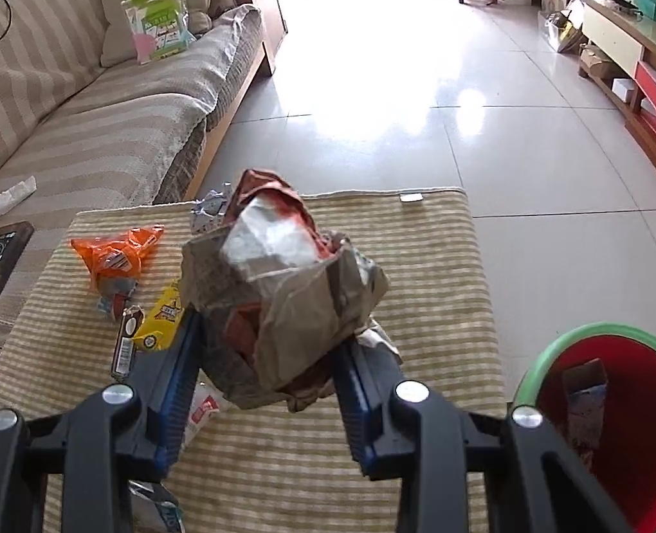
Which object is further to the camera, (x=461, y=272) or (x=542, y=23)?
(x=542, y=23)

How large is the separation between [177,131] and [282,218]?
2.829 ft

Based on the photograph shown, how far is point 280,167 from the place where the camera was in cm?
126.4

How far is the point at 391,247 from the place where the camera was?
1.323 ft

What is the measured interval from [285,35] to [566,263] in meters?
2.118

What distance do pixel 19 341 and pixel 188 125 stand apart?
2.216ft

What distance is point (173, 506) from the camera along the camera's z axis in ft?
0.769

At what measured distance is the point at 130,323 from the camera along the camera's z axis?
1.062ft

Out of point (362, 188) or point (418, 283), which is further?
point (362, 188)

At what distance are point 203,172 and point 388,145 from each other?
0.612m

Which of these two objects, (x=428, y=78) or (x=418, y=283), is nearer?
(x=418, y=283)

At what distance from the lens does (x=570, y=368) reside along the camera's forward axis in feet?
1.205

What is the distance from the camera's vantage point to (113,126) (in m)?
0.825

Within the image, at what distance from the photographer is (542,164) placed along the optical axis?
1.111 m

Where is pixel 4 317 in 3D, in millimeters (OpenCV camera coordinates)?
(-496, 99, 463)

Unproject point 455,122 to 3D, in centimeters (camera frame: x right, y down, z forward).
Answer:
(47.5, -50.0, 131.2)

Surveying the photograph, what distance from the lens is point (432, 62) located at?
65.01 inches
